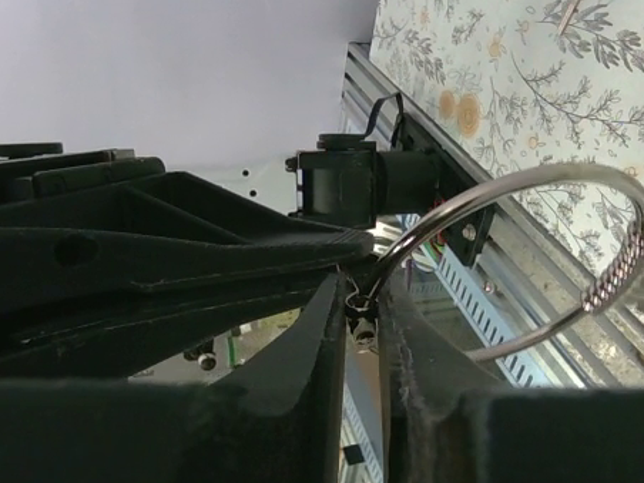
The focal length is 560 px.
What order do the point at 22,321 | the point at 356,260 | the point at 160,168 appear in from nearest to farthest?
the point at 22,321 → the point at 356,260 → the point at 160,168

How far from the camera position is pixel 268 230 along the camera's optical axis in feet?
0.59

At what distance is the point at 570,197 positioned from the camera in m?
0.37

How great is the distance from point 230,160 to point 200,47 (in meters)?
0.17

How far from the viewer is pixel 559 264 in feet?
1.28

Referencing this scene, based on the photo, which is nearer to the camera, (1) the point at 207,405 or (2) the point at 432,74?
(1) the point at 207,405

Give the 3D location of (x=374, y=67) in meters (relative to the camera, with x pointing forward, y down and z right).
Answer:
(0.686, -0.218, 0.065)

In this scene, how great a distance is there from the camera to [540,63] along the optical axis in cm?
39.1

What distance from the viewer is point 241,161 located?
0.82 m

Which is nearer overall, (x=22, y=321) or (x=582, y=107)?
(x=22, y=321)

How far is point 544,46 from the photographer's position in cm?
38.5

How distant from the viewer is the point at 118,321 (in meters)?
0.14

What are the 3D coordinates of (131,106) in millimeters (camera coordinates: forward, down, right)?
(735, -176, -246)

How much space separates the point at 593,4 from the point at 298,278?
30.3cm

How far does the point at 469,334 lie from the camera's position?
51.1 centimetres

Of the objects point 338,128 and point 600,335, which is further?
point 338,128

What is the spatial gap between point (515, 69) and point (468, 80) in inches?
2.75

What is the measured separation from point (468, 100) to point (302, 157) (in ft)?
0.52

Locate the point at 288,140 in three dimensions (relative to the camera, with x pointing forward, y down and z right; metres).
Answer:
(0.824, -0.150, -0.048)

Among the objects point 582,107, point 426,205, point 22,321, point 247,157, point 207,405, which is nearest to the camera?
point 207,405

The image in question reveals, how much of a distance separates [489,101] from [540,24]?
0.08 meters

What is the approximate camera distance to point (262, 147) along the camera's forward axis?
0.82 metres

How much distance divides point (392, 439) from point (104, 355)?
11.5cm
